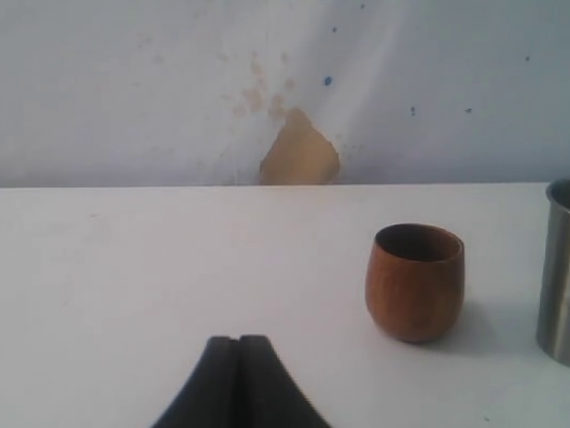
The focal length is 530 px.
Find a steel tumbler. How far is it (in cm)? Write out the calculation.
Pixel: (560, 275)
Endpoints: (555, 181), (555, 360)
Size in the image = 360 - 181 = 179 px
Real size ~ 13.1 cm
Depth = focal length * real size / size in the image = 530 * 13.1 / 179 = 38.8 cm
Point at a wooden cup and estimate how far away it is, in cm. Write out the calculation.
Pixel: (415, 281)
Endpoints: (415, 224), (415, 343)
Size in the image = 343 - 224 = 119 px
Real size ~ 9.3 cm
Depth = focal length * real size / size in the image = 530 * 9.3 / 119 = 41.4 cm
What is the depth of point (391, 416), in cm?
36.0
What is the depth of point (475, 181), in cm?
70.7
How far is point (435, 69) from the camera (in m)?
0.624
